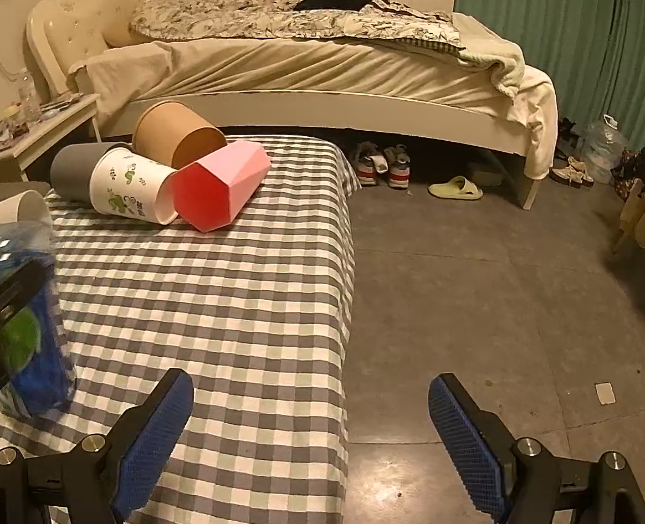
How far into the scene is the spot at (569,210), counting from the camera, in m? 1.39 m.
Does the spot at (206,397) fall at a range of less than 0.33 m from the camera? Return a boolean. True
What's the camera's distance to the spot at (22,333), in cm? 13 cm.
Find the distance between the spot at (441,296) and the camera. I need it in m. 0.95 m.
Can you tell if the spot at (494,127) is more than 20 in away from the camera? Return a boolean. True
